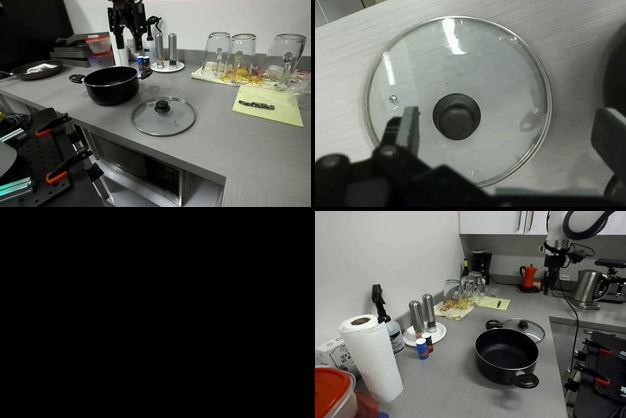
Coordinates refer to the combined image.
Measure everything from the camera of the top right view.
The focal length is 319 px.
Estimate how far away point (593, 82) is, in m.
0.42
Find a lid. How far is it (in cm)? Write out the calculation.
Position in the image: (466, 63)
Endpoints: (375, 61), (548, 127)
Size in pixels = √((548 − 375)² + (127 − 61)²) = 185 px
Actual size ≈ 25.3 cm
Depth = focal length × actual size / size in pixels = 319 × 25.3 / 185 = 43.6 cm
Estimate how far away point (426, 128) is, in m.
0.45
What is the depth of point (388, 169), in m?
0.11
